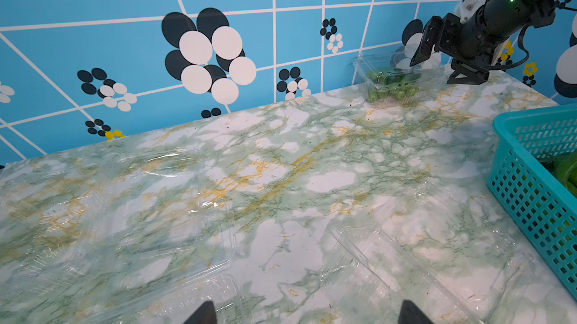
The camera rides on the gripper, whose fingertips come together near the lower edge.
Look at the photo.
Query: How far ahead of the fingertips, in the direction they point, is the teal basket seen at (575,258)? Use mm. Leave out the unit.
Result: 137
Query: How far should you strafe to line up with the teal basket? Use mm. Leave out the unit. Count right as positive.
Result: 306
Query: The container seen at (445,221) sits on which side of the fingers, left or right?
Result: right
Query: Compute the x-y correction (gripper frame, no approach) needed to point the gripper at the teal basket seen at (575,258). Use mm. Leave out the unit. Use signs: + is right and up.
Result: 306, -108
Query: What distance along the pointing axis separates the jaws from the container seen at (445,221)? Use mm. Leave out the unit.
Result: 222
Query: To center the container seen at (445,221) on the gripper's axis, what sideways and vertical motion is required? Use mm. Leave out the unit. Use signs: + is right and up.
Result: 209, -122
